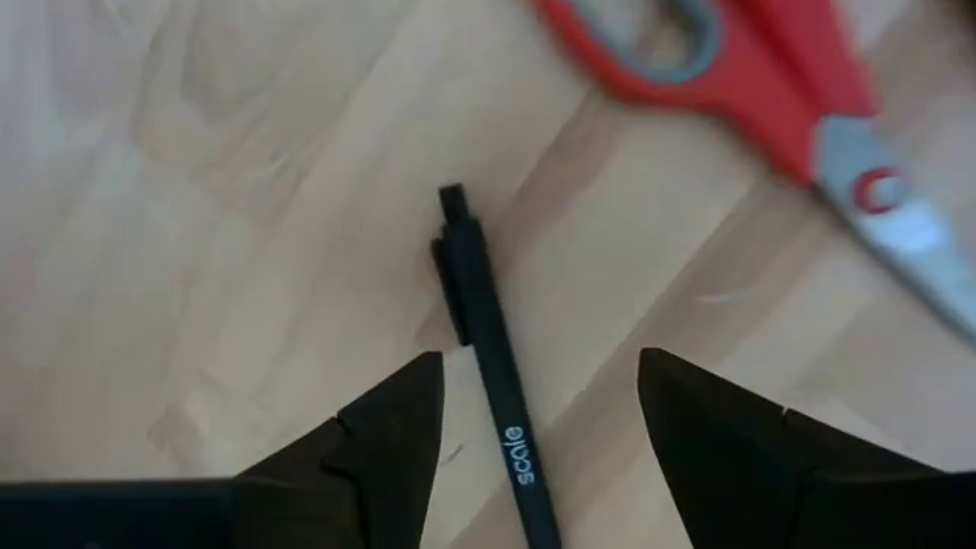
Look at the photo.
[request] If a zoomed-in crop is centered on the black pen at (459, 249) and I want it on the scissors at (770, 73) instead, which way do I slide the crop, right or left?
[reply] Right.
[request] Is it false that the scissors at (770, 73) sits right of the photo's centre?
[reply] No.
